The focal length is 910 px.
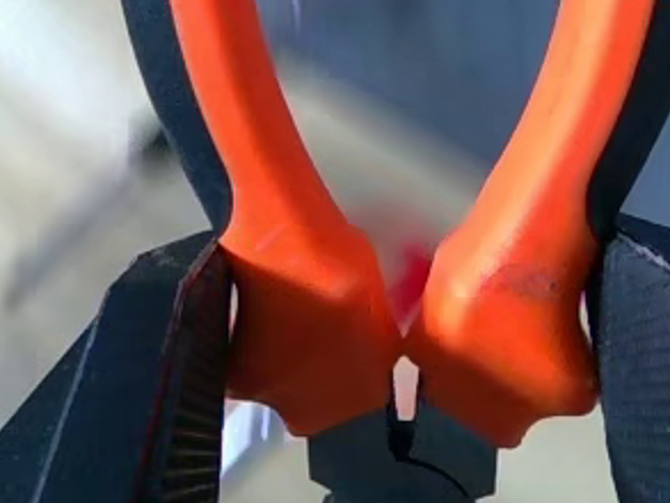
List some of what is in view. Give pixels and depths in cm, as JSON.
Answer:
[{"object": "pliers", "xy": [282, 282], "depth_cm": 9.0}]

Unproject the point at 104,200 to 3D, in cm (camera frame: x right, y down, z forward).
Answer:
(-12.2, -2.8, 47.8)

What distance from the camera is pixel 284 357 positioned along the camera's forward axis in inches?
3.67

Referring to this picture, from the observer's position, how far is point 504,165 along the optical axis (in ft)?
0.293

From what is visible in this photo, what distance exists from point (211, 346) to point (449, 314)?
0.024 m

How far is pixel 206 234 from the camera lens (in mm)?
91

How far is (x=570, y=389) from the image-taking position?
94mm

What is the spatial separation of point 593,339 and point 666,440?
2.0cm

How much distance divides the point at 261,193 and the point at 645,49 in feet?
0.124

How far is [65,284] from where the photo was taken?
0.453 meters

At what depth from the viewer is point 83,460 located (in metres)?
0.065

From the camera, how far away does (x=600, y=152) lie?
8.3 cm

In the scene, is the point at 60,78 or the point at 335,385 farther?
the point at 60,78

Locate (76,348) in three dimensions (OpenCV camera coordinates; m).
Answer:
(-0.021, 0.008, 0.075)

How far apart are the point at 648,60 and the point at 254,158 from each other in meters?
0.037

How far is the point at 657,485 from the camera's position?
0.080 metres
